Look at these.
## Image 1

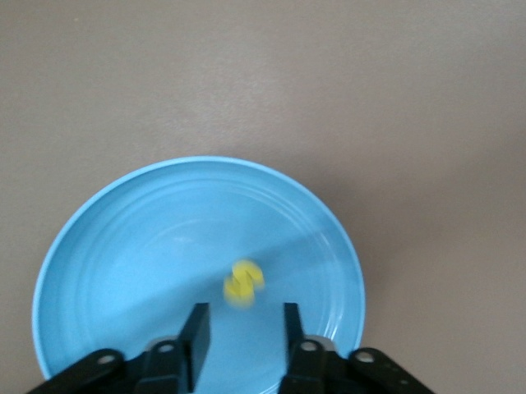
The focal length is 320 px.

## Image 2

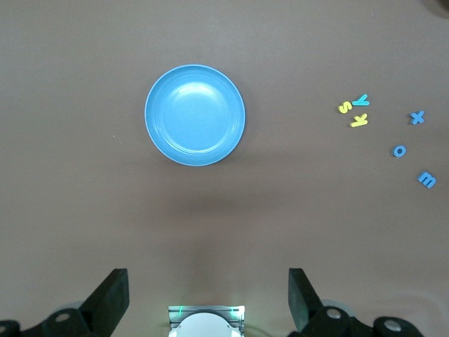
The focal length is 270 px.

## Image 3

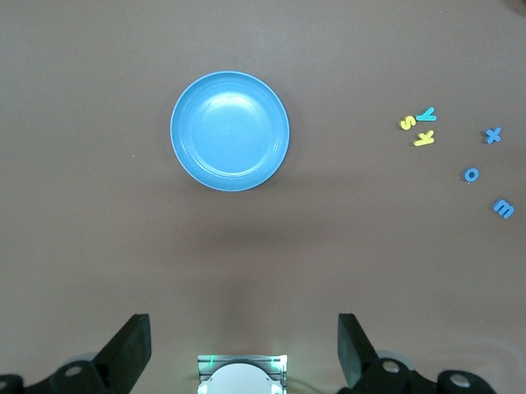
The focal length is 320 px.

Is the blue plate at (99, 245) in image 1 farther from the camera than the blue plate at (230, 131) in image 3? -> No
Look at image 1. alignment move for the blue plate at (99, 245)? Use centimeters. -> 9.0 to the left; 3.3 up
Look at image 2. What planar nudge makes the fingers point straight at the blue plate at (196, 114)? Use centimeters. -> 5.2 to the left; 14.4 up
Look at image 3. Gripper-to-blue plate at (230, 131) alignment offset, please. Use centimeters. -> 5.0 to the left; 14.6 up
